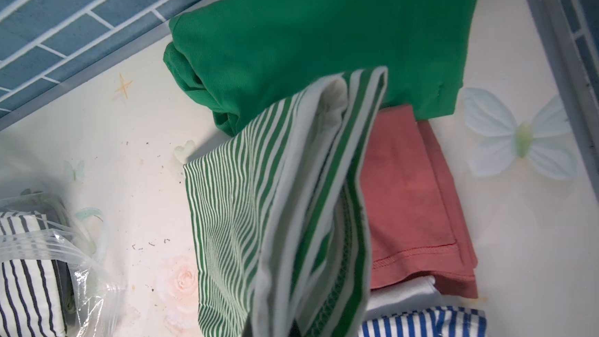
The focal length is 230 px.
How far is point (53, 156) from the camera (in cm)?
36.7
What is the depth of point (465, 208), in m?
0.23
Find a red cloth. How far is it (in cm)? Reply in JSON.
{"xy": [421, 238], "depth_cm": 22.1}
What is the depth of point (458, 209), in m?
0.21
